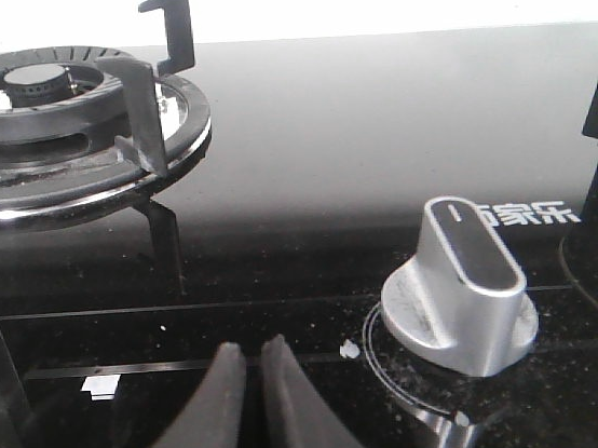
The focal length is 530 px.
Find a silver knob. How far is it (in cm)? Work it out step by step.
Position in the image: (458, 306)
Opposite edges: (433, 362), (498, 236)
Span in pixels = sqrt((498 - 433)^2 + (362 - 236)^2) = 142 px
Actual span: about 3.8 cm
Depth = focal length * actual span / span in pixels = 530 * 3.8 / 142 = 14.2 cm
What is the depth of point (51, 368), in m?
0.170
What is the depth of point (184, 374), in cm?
16.3
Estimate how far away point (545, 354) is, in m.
0.162
